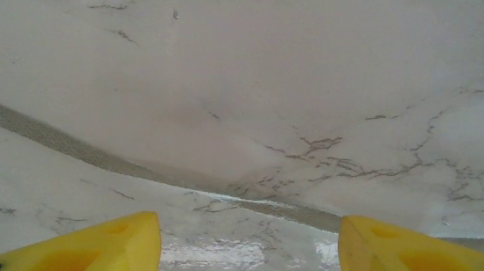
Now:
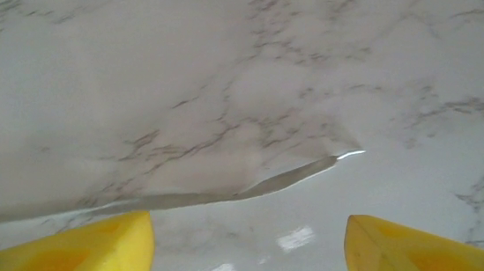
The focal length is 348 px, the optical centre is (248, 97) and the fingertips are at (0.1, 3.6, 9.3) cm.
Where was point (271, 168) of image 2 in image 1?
[451, 226]
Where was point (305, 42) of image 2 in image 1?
out of view
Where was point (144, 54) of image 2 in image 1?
[358, 47]
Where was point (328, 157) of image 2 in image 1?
out of view
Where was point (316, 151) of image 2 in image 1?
out of view
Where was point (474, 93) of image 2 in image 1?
out of view
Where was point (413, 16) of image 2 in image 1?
out of view
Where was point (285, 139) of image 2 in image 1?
[478, 199]
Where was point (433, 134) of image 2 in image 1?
out of view
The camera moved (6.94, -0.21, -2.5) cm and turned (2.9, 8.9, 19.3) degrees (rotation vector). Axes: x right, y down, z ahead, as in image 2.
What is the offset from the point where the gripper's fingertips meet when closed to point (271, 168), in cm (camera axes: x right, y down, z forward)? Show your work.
Same point in image 1: (451, 226)
Lens distortion: small
Corrected for the turn = (451, 226) rotated by (-2.9, -8.9, -19.3) degrees = (418, 173)
Shift in x = 418 − 271 = 147 px
Pixels from centre = 418 − 248 = 170 px
Depth = (focal length × move right − pixels from centre × move ahead) / shift = (348 × 6.94 − 170 × (-2.5)) / 147 = (2415.12 − (-425)) / 147 = 2840.12 / 147 = 19.3 cm
Right of the camera = (x − centre x) × depth / focal length = (271 − 248) × 19.3 / 348 = 1.3 cm
Down from the camera = (y − centre y) × depth / focal length = (168 − 97) × 19.3 / 348 = 3.9 cm
Offset = (right, down, depth) − fingertips = (1.3, 3.9, 19.3) − (0.1, 3.6, 9.3) = (1.2, 0.3, 10.0) cm
If I closed now, would that point be between the fingertips? no
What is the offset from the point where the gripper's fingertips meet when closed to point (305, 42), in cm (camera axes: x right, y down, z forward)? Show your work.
Same point in image 1: out of view, so can't triangulate
Estimated depth ≈ 19.4 cm
Right of the camera = (x − centre x) × depth / focal length = (305 − 248) × 19.4 / 348 = 3.2 cm
Down from the camera = (y − centre y) × depth / focal length = (42 − 97) × 19.4 / 348 = -3.1 cm
Offset = (right, down, depth) − fingertips = (3.2, -3.1, 19.4) − (0.1, 3.6, 9.3) = (3.1, -6.7, 10.1) cm
If I closed now, would that point be between the fingertips? no
